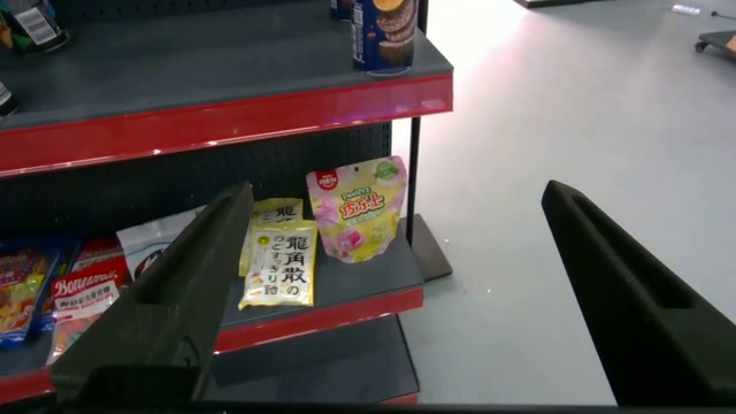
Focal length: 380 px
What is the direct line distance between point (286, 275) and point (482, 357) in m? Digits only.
0.77
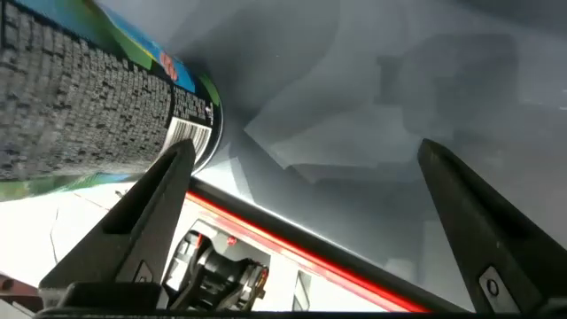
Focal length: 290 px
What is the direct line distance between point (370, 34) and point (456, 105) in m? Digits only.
0.06
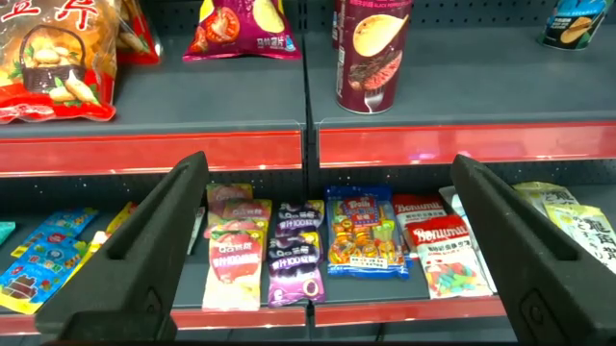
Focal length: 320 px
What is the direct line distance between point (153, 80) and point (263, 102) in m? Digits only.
0.17
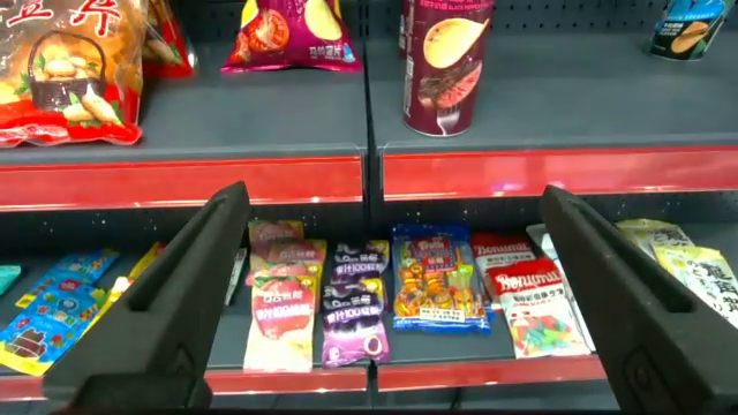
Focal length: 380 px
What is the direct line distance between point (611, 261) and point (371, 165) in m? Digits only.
0.27
